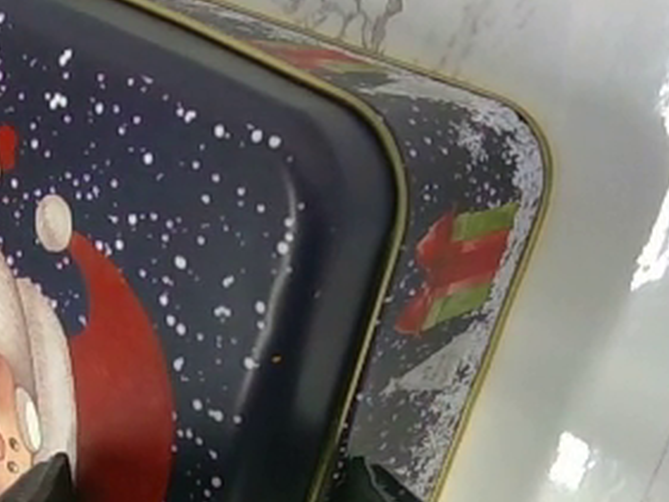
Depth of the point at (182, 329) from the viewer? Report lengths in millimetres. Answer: 127
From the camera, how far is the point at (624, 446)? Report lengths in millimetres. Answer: 158
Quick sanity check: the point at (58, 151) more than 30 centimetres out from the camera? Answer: no
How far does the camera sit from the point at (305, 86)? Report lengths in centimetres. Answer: 12.7
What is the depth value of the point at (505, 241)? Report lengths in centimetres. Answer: 15.2
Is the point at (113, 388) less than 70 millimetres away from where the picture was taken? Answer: no
